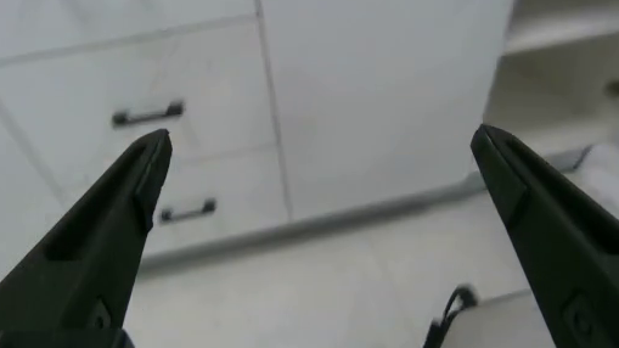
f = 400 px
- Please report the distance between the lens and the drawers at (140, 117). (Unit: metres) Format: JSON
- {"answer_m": 0.576}
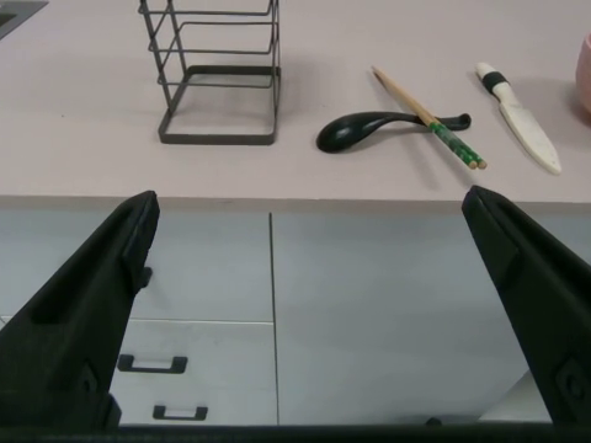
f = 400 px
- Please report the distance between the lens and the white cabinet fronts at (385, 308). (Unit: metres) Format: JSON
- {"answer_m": 0.487}
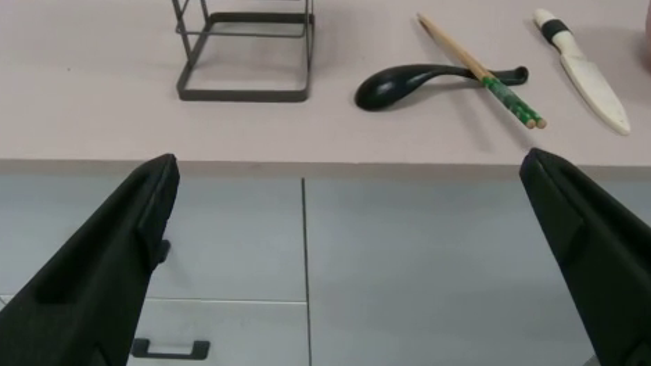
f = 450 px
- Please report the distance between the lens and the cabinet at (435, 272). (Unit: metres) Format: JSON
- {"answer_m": 0.464}
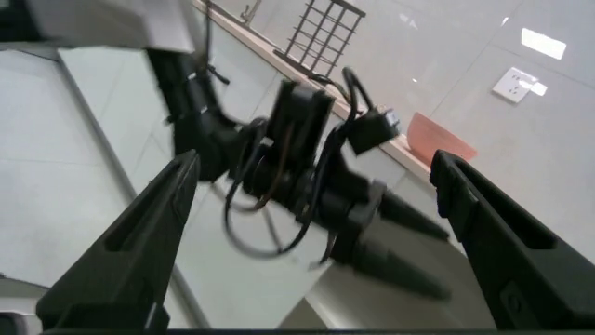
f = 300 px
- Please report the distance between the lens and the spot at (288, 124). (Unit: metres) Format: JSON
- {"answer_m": 0.289}
